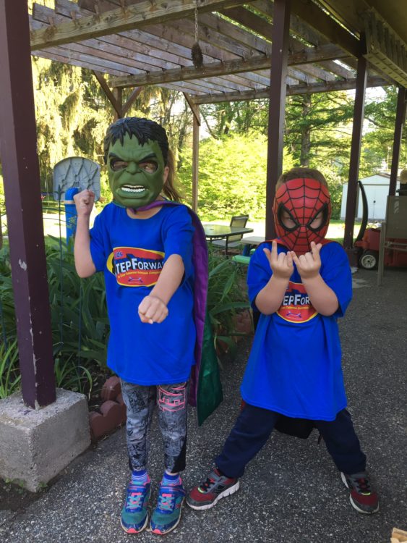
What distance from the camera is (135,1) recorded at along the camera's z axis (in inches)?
167

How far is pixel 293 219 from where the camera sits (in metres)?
1.52

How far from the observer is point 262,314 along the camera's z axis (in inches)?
70.1

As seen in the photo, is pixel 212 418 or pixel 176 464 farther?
pixel 212 418

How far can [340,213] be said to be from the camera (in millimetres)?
17656

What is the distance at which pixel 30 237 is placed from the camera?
1854 mm

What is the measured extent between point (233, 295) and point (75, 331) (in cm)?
137

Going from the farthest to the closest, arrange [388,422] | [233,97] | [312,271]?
1. [233,97]
2. [388,422]
3. [312,271]

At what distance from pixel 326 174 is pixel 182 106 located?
27.0 feet

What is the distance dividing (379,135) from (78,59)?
1588 cm

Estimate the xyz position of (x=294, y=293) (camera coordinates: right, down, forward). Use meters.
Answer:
(0.34, 0.08, 1.64)

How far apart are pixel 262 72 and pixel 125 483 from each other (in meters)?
6.36

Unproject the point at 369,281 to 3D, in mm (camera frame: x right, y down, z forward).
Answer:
(2206, 139, 5777)

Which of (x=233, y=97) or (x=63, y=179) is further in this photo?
(x=233, y=97)

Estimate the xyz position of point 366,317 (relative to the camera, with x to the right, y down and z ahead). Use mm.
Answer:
(1621, 455, 4320)

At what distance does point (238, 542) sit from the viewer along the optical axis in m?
1.65

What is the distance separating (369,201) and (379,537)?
20.4 meters

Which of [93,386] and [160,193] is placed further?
[93,386]

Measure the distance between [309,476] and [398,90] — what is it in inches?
293

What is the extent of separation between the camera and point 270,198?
343 cm

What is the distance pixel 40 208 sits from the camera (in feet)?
6.22

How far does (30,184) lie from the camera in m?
1.83

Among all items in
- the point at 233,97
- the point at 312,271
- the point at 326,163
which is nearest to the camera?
the point at 312,271
